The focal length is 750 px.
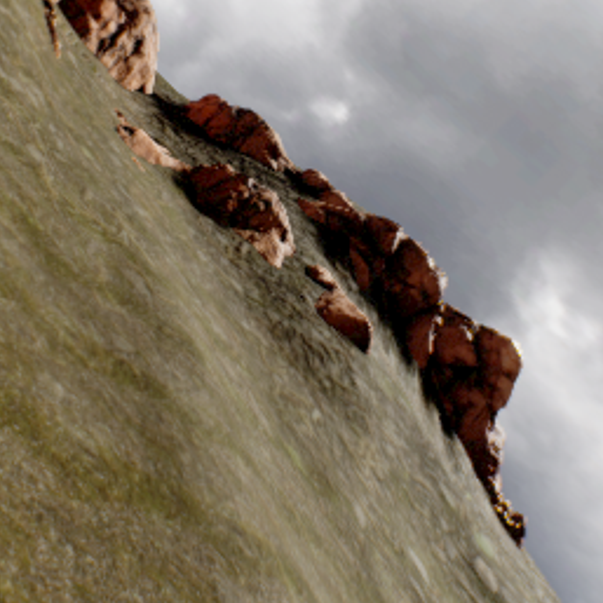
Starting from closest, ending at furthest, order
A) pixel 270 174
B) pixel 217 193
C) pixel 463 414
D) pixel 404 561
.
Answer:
pixel 404 561
pixel 217 193
pixel 270 174
pixel 463 414

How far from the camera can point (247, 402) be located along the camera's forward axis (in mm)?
20354

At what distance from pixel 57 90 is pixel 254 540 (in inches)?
737

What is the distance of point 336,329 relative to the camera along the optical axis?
1271 inches

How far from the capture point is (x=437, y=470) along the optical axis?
32.8m

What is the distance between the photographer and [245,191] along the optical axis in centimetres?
3580

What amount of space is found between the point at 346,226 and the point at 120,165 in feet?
60.5

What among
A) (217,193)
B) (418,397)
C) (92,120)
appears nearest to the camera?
(92,120)

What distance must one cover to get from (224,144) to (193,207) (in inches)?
586

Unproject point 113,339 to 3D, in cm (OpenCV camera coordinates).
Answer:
(-366, 59, 1497)

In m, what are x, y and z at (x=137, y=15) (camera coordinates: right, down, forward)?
(-9.84, -17.10, 42.11)

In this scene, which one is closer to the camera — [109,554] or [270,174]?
[109,554]

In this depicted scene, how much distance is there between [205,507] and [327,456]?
37.6 feet

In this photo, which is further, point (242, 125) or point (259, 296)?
point (242, 125)

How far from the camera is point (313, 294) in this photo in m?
33.7

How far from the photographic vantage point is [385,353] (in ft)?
131

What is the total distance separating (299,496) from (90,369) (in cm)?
746

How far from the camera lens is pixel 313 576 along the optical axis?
15.4 m

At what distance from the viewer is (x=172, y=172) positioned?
114 feet

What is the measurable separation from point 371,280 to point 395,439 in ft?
42.7

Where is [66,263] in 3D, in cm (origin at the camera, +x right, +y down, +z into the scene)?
(-492, -90, 1580)

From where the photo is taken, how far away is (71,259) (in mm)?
16172
